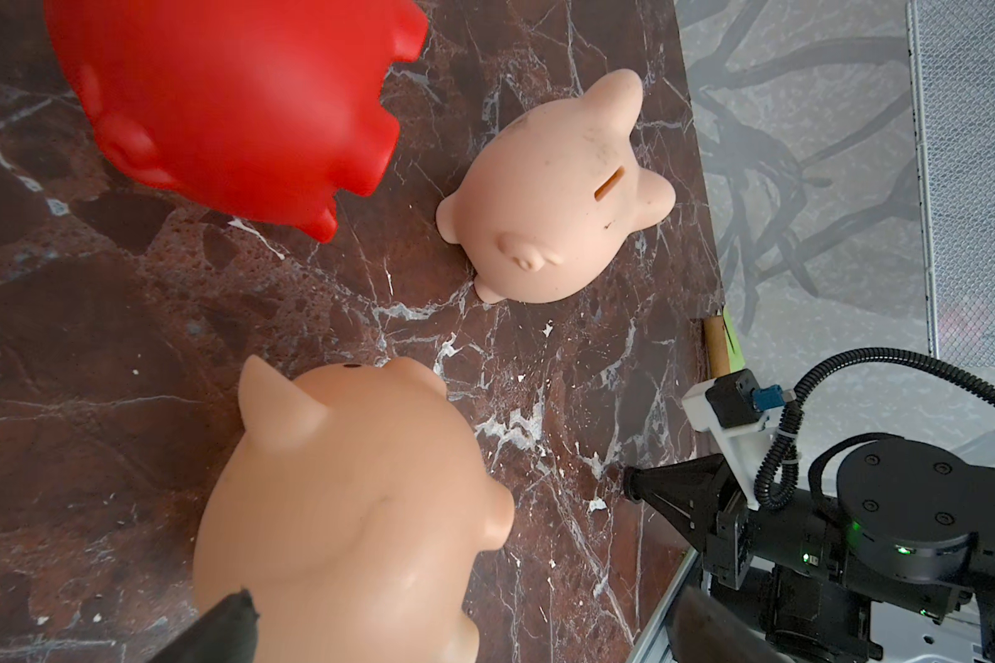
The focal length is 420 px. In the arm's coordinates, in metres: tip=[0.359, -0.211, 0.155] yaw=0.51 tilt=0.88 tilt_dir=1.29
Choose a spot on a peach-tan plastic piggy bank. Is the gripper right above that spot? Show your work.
Peach-tan plastic piggy bank: at (358, 506)
Where the gripper would land: (380, 570)
Gap right in the picture ≈ -0.005 m
Gap up in the picture ≈ 0.018 m
Picture right, in the arm's axes = (cos(yaw), sin(yaw)) = (cos(0.51), sin(0.51)) = (0.873, 0.488)
Picture up, in the arm's axes = (-sin(yaw), cos(yaw)) = (-0.488, 0.873)
Move = gap right * picture right + gap up * picture up = -0.005 * (0.873, 0.488) + 0.018 * (-0.488, 0.873) = (-0.013, 0.013) m
New position = tip + move = (0.359, -0.211) + (-0.013, 0.013) = (0.346, -0.198) m
Distance to move = sqrt((-0.013)^2 + 0.013^2) = 0.018 m
Lined up (within 0.02 m)? 0.018 < 0.02, so yes
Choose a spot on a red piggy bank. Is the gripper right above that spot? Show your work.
Red piggy bank: at (228, 92)
Where the gripper would land: (380, 570)
Gap right in the picture ≈ -0.043 m
Gap up in the picture ≈ 0.128 m
Picture right, in the arm's axes = (cos(yaw), sin(yaw)) = (cos(0.51), sin(0.51)) = (0.873, 0.488)
Picture up, in the arm's axes = (-sin(yaw), cos(yaw)) = (-0.488, 0.873)
Move = gap right * picture right + gap up * picture up = -0.043 * (0.873, 0.488) + 0.128 * (-0.488, 0.873) = (-0.100, 0.091) m
New position = tip + move = (0.359, -0.211) + (-0.100, 0.091) = (0.259, -0.120) m
Distance to move = sqrt((-0.100)^2 + 0.091^2) = 0.135 m
Lined up (within 0.02 m)? 0.135 >= 0.02, so no
